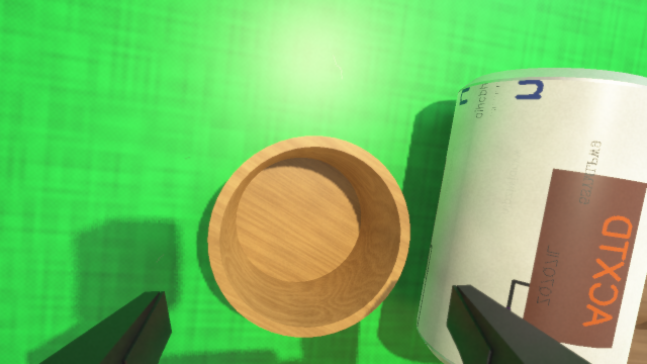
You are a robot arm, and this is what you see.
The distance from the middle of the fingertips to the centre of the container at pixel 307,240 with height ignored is 1.6 cm.
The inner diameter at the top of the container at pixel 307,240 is 6.6 cm.
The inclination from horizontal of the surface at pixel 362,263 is 81 deg.
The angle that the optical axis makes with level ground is 77 deg.
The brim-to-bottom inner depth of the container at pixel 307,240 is 3.3 cm.
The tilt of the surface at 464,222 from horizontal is 77 deg.
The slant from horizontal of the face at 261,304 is 82 deg.
